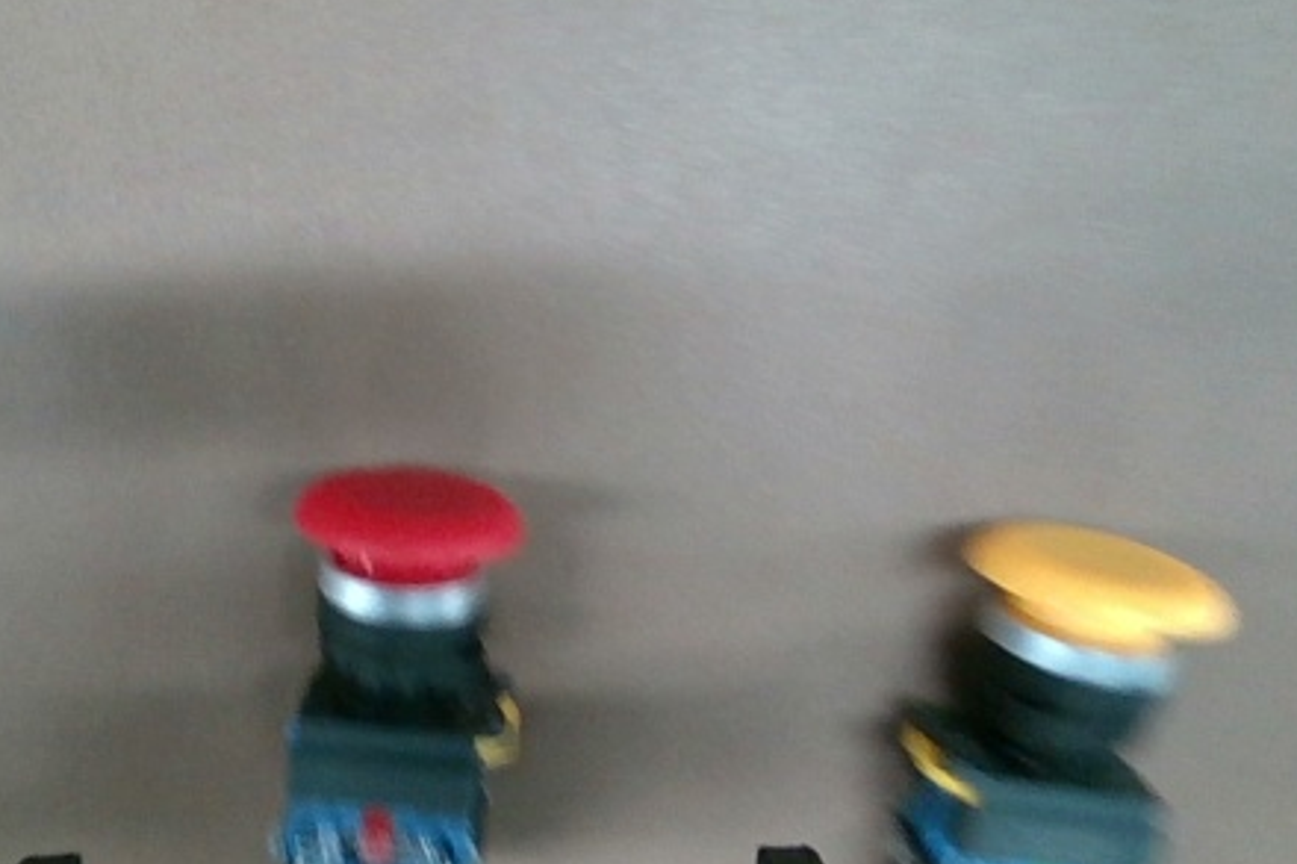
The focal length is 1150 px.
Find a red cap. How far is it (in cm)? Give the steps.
Pixel: (408, 526)
Edges: (299, 526), (523, 526)
Span in pixels = 523 − 299 = 224 px
Physical span ≈ 3.7 cm
Distance = focal length × physical span ÷ span in pixels = 1150 × 3.7 ÷ 224 = 19.0 cm
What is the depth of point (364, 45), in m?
0.191
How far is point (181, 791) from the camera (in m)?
0.220
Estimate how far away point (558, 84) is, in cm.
19.1
